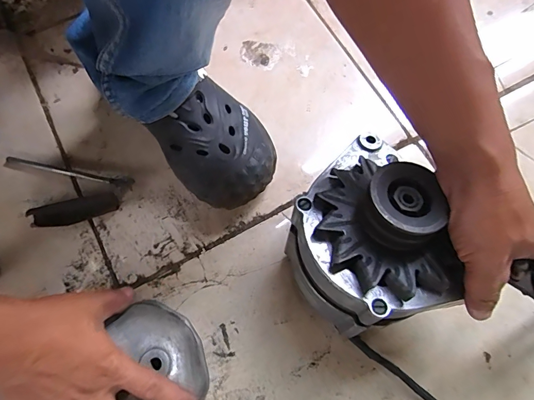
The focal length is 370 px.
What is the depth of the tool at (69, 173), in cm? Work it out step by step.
Edges: (5, 161), (133, 183)
Real span across the line of sight ~ 15.9 cm
Span in pixels = sqrt((133 - 5)**2 + (183 - 161)**2) = 130 px
Depth = focal length * real span / span in pixels = 370 * 15.9 / 130 = 45.3 cm
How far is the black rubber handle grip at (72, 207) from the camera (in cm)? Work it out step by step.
Edges: (33, 221), (119, 200)
Real span across the line of sight ~ 10.7 cm
Span in pixels = sqrt((119 - 33)**2 + (221 - 200)**2) = 89 px
Depth = focal length * real span / span in pixels = 370 * 10.7 / 89 = 44.5 cm
